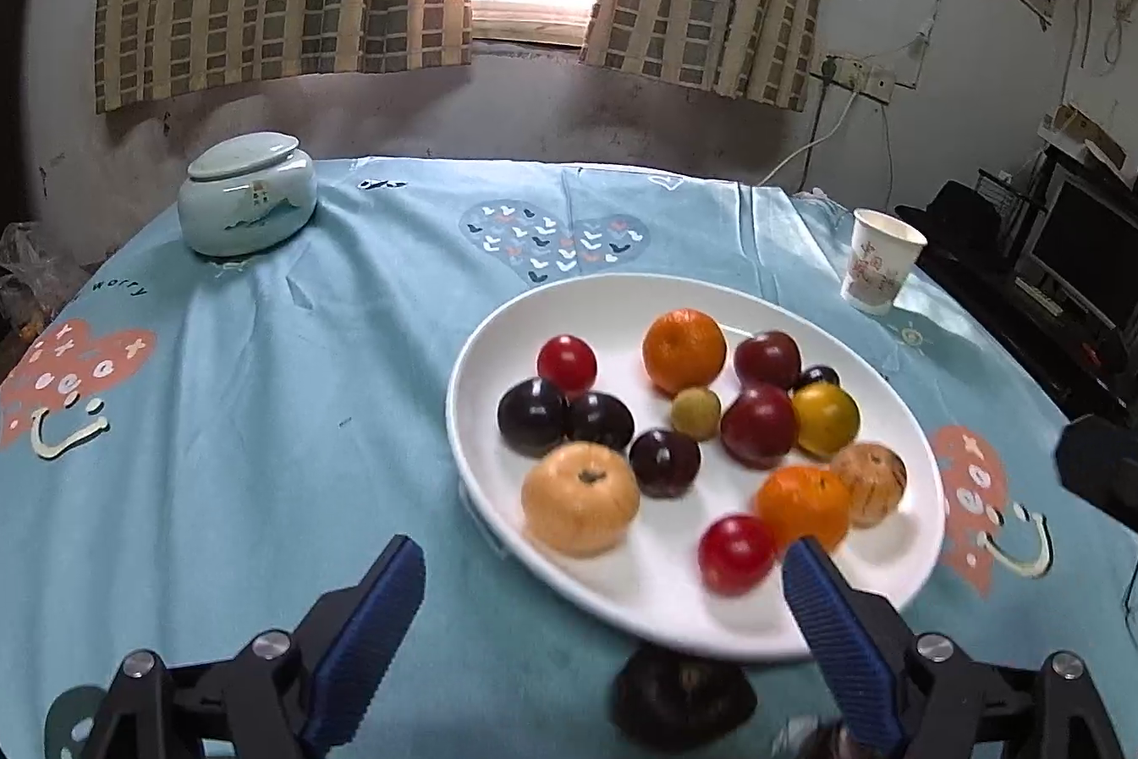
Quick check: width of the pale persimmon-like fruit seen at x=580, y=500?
About 4.5 cm
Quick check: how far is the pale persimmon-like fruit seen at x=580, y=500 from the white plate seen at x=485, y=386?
About 8.8 cm
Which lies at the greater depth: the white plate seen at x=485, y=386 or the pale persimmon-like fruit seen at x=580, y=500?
The white plate
